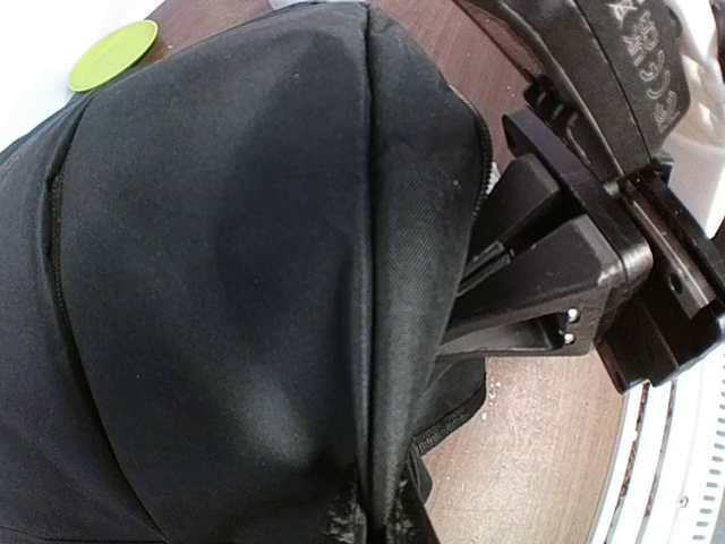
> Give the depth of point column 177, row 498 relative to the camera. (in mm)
100
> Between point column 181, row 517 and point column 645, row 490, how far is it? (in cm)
29.6
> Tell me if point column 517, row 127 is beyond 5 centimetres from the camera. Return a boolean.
True
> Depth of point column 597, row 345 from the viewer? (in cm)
12.1
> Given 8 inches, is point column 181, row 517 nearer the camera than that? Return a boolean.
True
